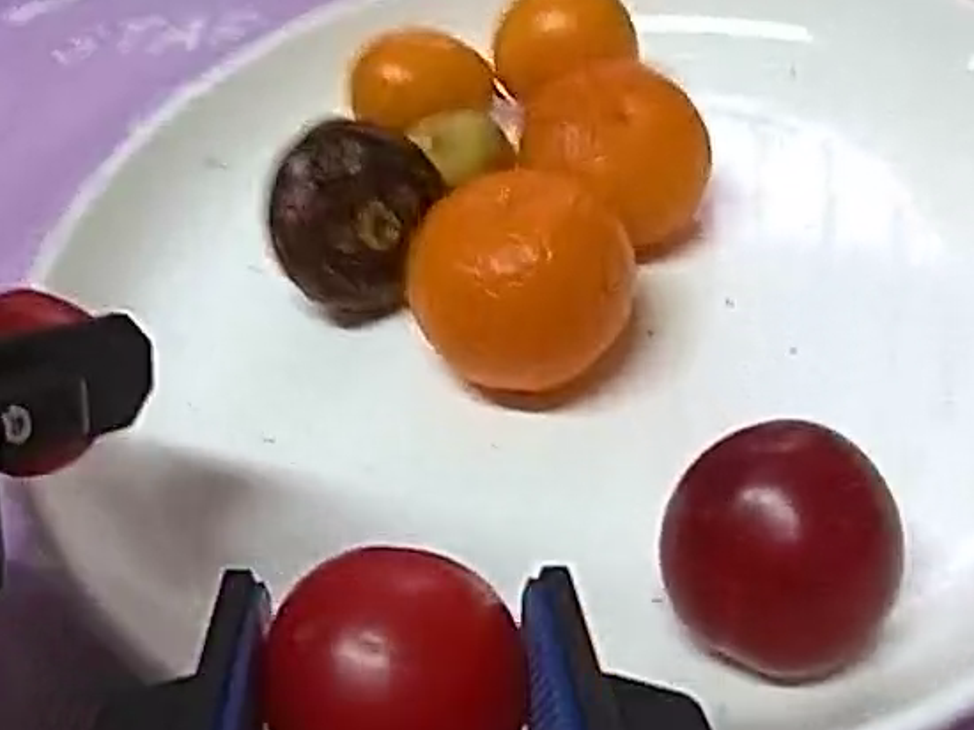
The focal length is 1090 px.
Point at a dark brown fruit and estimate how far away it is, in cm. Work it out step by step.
Position in the image: (353, 190)
Opposite edges: (313, 299), (380, 130)
Apparent size = √((380 - 313)² + (299 - 130)²) = 182 px
Actual size ≈ 4.1 cm
Depth = focal length · actual size / apparent size = 1090 · 4.1 / 182 = 24.6 cm
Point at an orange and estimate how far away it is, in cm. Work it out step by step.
Position in the image: (521, 270)
Opposite edges: (442, 357), (601, 198)
Apparent size = √((601 - 442)² + (357 - 198)²) = 225 px
Actual size ≈ 4.4 cm
Depth = focal length · actual size / apparent size = 1090 · 4.4 / 225 = 21.3 cm
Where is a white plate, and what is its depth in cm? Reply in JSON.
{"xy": [944, 254], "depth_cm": 22.5}
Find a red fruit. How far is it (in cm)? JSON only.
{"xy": [787, 550], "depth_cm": 14.9}
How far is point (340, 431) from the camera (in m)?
0.23
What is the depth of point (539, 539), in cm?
20.1
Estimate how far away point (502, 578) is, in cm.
19.6
